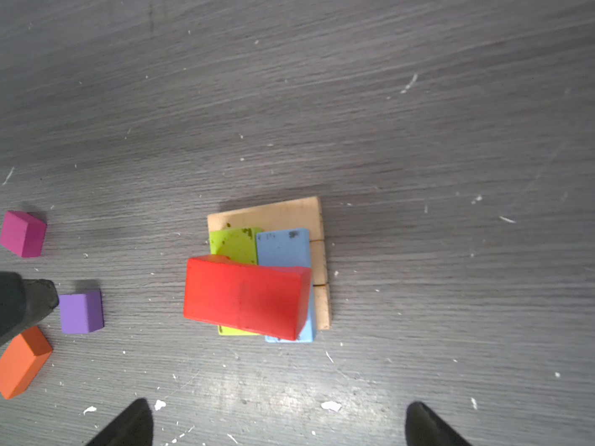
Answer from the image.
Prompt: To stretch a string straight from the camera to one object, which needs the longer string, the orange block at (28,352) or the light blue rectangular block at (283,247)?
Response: the orange block

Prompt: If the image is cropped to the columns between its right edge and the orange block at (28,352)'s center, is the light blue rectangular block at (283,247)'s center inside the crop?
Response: yes

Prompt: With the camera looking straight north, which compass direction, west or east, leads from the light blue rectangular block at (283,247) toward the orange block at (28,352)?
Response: west

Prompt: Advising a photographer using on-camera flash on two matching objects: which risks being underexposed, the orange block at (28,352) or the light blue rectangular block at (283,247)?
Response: the orange block

